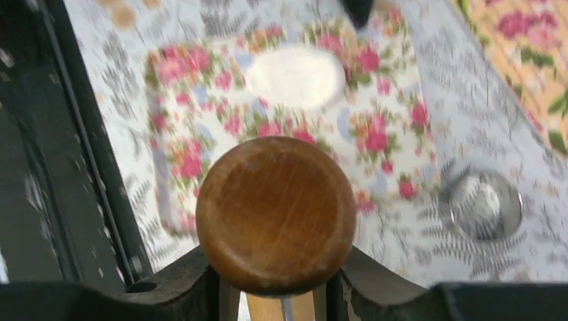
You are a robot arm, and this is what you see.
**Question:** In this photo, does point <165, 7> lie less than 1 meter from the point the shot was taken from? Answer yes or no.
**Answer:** yes

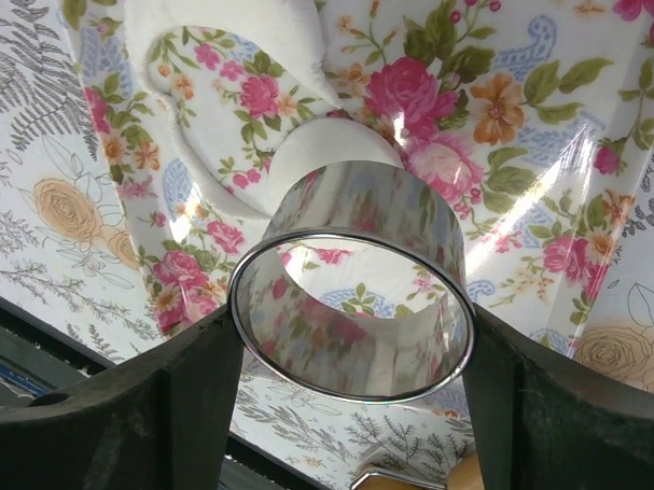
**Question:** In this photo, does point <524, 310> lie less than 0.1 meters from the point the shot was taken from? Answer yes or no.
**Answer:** no

